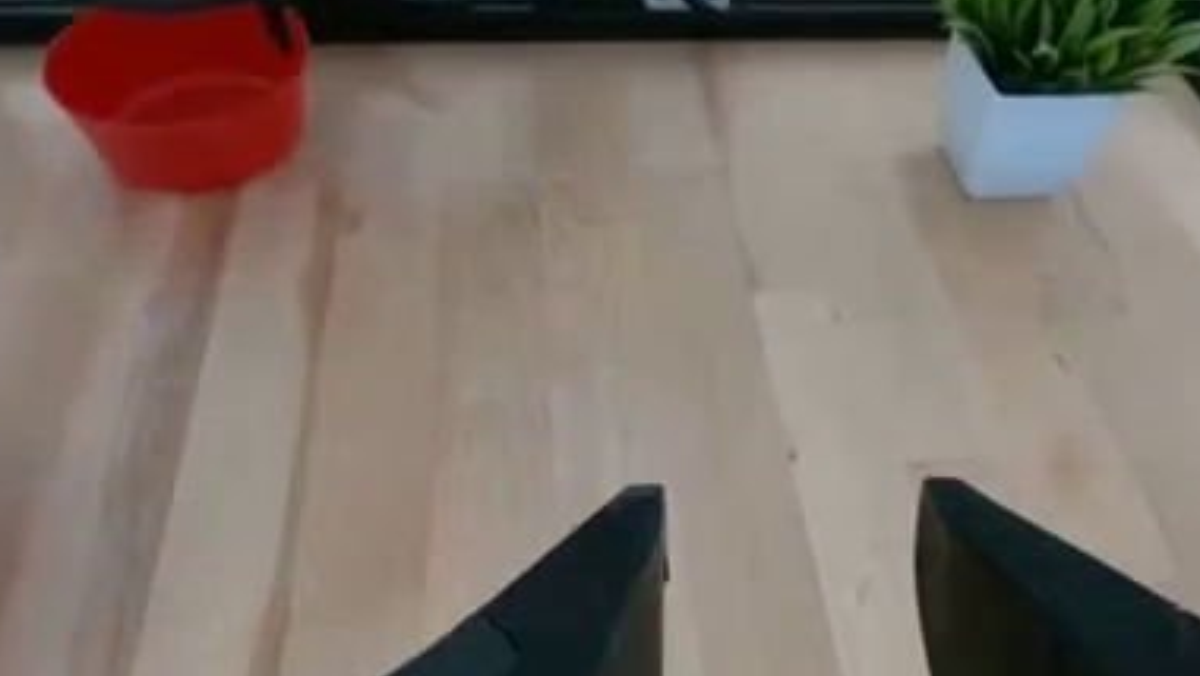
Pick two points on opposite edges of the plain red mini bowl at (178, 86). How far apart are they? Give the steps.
Real span ≈ 11.0 cm
Edge pixels: (55, 99), (304, 99)
Span in the image = 304 - 55 = 249 px
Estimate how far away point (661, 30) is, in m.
0.599
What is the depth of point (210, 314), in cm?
43.5
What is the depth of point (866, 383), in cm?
43.6
